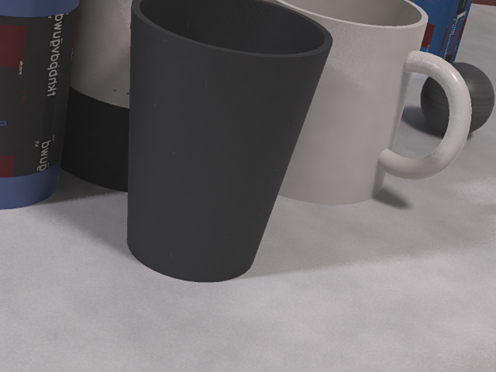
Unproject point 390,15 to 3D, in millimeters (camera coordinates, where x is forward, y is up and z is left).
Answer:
(494, 86, -72)

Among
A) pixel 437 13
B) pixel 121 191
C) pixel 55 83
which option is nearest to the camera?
pixel 55 83

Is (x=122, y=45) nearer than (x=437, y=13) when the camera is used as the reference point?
Yes

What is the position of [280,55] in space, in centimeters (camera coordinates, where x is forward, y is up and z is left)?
(33.9, 4.5, -1.1)

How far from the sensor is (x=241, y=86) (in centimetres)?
33.9

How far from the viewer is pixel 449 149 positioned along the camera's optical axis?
44.8cm

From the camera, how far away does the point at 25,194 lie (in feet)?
1.343

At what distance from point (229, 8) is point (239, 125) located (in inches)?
2.83

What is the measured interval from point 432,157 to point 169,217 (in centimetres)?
14.5

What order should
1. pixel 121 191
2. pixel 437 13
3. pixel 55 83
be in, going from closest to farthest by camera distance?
pixel 55 83 → pixel 121 191 → pixel 437 13

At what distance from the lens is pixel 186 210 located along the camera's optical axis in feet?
1.203

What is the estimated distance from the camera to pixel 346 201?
0.471 meters

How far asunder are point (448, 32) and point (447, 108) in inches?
5.18

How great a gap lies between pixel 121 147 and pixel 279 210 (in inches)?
3.09

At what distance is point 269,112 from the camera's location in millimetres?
349

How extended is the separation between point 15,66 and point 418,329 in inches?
7.34

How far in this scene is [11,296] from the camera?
35.3 cm

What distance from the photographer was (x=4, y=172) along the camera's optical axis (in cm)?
39.9

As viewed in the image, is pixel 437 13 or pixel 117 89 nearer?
pixel 117 89

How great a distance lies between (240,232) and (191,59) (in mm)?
76

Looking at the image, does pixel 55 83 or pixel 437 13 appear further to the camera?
pixel 437 13

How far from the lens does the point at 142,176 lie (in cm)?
37.1

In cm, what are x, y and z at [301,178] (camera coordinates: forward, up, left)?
(46.2, 0.3, -2.5)
